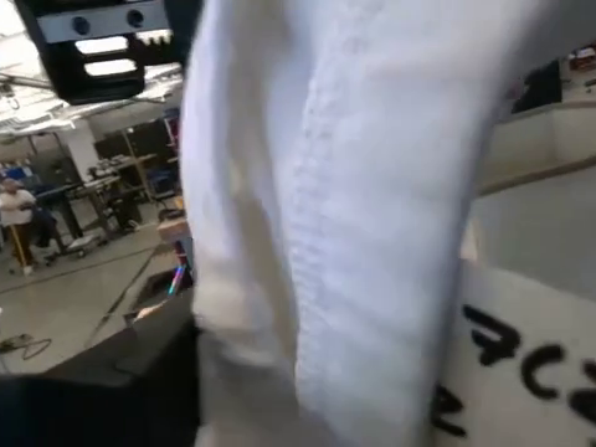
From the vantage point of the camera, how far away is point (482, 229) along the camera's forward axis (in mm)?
325

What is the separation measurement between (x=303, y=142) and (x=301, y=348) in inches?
1.40

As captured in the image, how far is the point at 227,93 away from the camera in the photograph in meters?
0.075

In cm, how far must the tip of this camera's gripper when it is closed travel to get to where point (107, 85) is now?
12.5

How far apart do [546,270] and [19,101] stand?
20.213ft

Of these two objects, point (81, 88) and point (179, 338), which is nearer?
point (179, 338)

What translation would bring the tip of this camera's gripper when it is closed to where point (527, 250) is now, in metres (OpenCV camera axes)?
(0.180, 0.002, 0.223)

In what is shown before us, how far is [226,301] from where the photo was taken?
0.255ft

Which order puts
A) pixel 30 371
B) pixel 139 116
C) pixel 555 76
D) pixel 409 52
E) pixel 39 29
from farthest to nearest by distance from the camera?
pixel 139 116 → pixel 30 371 → pixel 555 76 → pixel 39 29 → pixel 409 52

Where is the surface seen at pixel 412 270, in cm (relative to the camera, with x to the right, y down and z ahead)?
(1.7, 0.7, 6.2)

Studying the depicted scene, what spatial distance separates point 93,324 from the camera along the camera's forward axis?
312.0 centimetres

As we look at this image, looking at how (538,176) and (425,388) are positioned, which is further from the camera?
(538,176)

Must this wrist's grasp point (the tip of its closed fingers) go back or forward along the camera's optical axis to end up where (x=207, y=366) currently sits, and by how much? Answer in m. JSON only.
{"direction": "back", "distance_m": 0.031}

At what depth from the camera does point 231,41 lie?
0.072 metres

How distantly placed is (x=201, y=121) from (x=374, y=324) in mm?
49

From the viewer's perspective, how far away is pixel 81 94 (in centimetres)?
16.1

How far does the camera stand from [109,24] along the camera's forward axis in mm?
142

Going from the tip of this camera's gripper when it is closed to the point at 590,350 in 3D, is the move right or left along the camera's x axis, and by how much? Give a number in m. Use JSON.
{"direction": "right", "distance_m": 0.030}

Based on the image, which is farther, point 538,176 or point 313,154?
point 538,176

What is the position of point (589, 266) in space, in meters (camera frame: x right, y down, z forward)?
(0.244, 0.036, 0.342)

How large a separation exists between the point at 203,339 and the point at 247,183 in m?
0.032

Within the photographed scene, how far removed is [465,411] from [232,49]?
0.072 m

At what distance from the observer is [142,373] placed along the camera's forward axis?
0.057m

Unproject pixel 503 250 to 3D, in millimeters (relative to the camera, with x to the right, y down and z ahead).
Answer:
(167, 22, 331)

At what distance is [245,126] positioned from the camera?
76 millimetres

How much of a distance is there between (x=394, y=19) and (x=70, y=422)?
66mm

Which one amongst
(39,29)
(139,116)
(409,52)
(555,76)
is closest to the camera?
(409,52)
